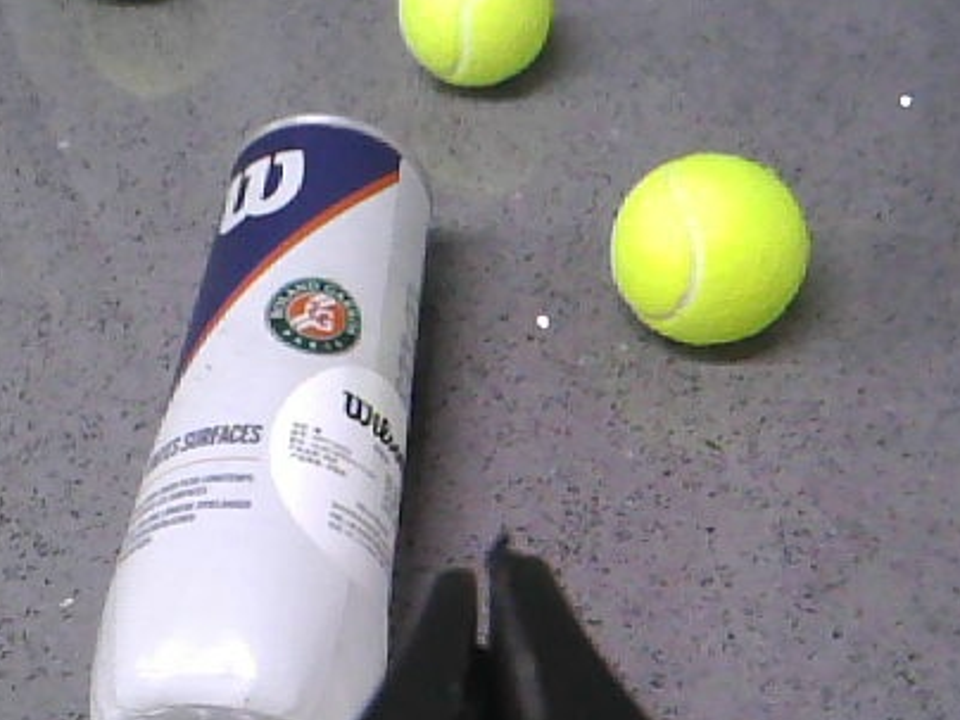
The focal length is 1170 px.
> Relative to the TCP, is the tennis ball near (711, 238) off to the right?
Yes.
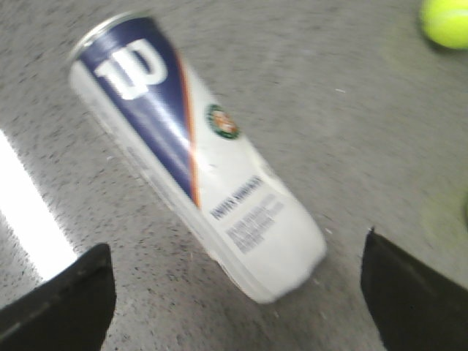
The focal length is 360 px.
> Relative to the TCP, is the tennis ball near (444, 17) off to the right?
Yes.
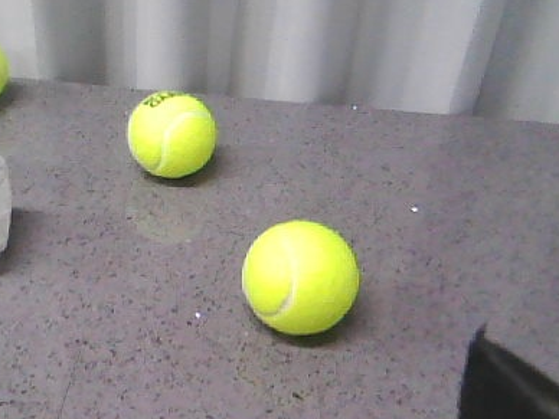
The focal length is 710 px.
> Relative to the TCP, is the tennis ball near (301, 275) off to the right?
Yes.
